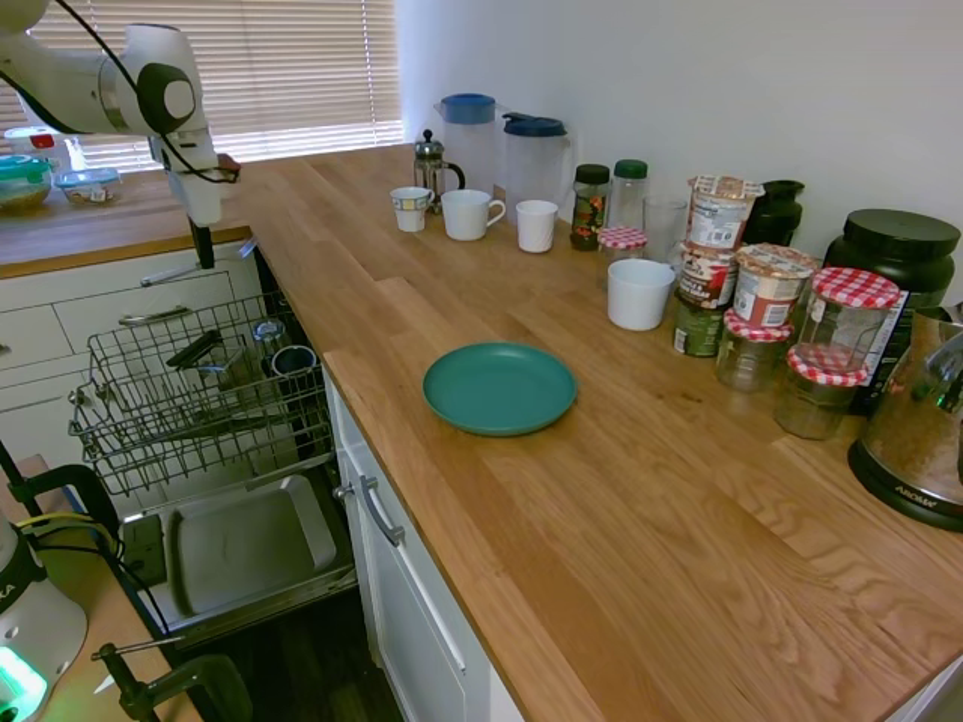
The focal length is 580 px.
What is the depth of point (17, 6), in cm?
52.9
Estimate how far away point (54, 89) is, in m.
0.713
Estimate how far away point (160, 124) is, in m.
0.749
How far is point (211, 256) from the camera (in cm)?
96.6
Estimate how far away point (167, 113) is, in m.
0.748
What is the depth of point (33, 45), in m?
0.681
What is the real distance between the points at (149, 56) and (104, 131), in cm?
11.4
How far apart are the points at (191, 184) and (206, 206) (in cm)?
3.5
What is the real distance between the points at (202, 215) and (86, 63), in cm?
21.8
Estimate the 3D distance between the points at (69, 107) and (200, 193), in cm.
17.3
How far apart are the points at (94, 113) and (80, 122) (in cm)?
2.9
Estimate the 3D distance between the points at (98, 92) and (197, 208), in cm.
17.7
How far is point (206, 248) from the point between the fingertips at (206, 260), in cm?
3.0
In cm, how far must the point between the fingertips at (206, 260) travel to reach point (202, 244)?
3.9
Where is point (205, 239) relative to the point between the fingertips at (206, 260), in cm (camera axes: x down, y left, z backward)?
-2.8, -1.4, 3.4
